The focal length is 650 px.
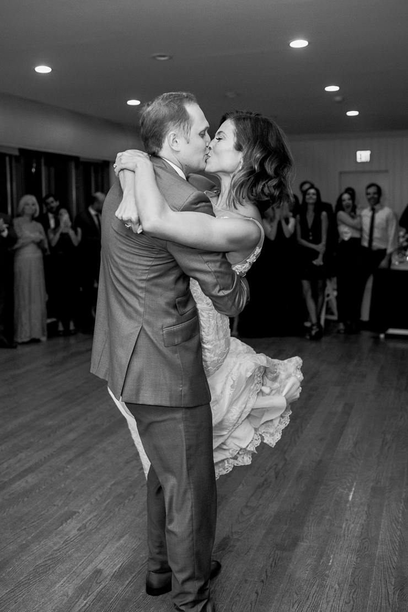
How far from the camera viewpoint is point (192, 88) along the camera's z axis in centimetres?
660

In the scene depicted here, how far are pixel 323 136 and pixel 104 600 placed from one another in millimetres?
9980

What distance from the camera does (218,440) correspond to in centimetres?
229

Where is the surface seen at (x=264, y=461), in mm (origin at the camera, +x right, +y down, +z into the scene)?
(327, 843, 3500)

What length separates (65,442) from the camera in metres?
3.78

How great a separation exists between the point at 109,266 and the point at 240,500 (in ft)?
5.29

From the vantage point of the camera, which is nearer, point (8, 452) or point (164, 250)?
point (164, 250)

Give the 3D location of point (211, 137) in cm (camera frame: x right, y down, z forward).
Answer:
(14, -286, 1096)

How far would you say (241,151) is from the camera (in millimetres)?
2020

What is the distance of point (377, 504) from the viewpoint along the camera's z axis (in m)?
2.93

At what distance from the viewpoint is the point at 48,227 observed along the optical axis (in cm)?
763

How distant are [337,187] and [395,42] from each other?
6.53 meters

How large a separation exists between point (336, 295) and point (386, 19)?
4343 millimetres

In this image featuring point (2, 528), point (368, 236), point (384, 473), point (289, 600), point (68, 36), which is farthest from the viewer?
point (368, 236)

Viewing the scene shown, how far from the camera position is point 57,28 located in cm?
450

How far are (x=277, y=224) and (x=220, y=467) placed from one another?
534 centimetres

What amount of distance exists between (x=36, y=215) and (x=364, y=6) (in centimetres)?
437

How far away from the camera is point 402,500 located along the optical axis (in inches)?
117

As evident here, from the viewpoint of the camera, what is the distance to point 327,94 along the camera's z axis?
276 inches

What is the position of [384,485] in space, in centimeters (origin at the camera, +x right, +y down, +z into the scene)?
(88, 88, 315)

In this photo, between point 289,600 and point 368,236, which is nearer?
point 289,600

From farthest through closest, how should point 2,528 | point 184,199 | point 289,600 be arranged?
point 2,528
point 289,600
point 184,199

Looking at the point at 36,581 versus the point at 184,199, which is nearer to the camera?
the point at 184,199
